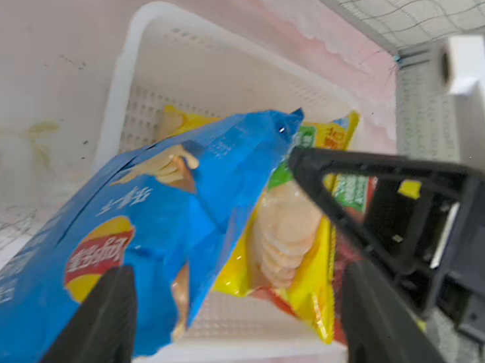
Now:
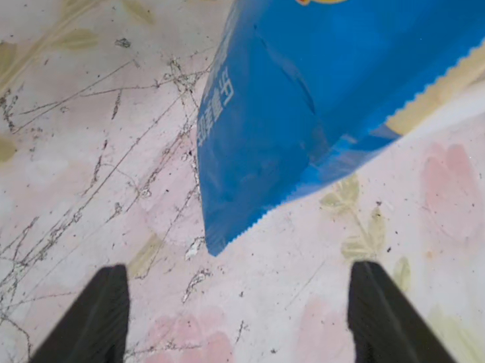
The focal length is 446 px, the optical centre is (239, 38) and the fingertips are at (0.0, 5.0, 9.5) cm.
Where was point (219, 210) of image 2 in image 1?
out of view
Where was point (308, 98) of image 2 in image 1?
[42, 338]
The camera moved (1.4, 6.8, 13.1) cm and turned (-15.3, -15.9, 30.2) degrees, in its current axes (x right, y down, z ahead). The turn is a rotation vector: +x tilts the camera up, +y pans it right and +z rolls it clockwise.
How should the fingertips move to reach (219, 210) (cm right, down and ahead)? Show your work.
Match in image 1: out of view, so can't triangulate
Estimated depth: about 16.2 cm
Right of the camera: about -0.7 cm
Down from the camera: about 5.9 cm
Offset = (right, down, depth) - fingertips = (-0.7, 5.9, 16.2) - (0.0, 5.0, 9.5) = (-0.7, 0.9, 6.7) cm
Between the fingers? no
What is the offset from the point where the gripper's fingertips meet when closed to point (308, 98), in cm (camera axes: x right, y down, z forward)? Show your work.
Match in image 1: (42, 338)
Lens distortion: small, but non-square pixels can throw off triangulation
Estimated depth: about 11.1 cm
Right of the camera = (x - centre x) * depth / focal length = (308 - 239) * 11.1 / 446 = 1.7 cm
Down from the camera = (y - centre y) * depth / focal length = (98 - 38) * 11.1 / 446 = 1.5 cm
Offset = (right, down, depth) - fingertips = (1.7, 1.5, 11.1) - (0.0, 5.0, 9.5) = (1.7, -3.5, 1.6) cm
Between the fingers? no
